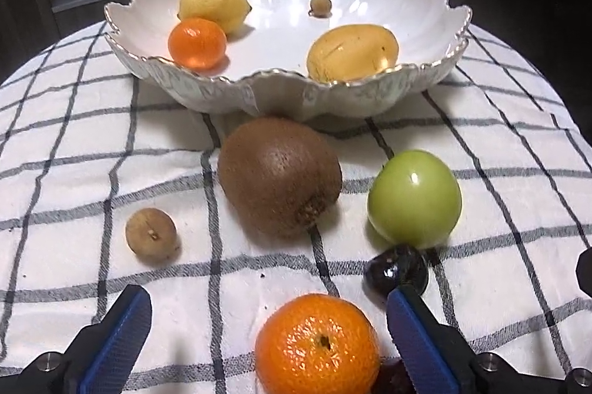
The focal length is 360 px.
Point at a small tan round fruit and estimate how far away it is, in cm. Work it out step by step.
Position in the image: (151, 235)
Endpoints: (142, 208), (160, 264)
Size in pixels = sqrt((160 - 142)^2 + (264 - 208)^2) = 59 px
Physical size: about 2.9 cm
Depth = focal length * physical size / size in pixels = 360 * 2.9 / 59 = 17.7 cm
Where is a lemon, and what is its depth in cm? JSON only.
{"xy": [213, 4], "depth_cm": 27.1}
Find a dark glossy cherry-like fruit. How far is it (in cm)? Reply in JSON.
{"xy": [397, 270], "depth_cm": 14.7}
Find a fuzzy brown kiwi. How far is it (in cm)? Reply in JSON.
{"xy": [280, 177], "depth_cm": 15.6}
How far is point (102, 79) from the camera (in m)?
0.293
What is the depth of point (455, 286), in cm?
16.1
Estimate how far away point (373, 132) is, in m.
0.236
